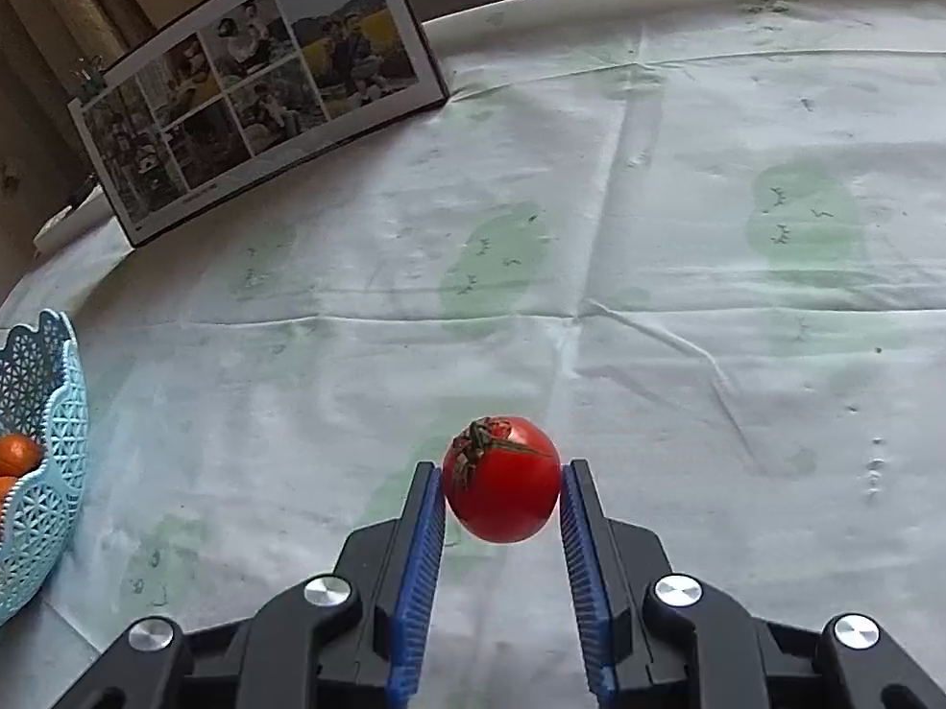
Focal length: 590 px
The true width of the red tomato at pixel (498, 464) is 24 mm.
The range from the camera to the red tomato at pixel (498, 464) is 114 mm.
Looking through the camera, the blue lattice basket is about 292 mm away.
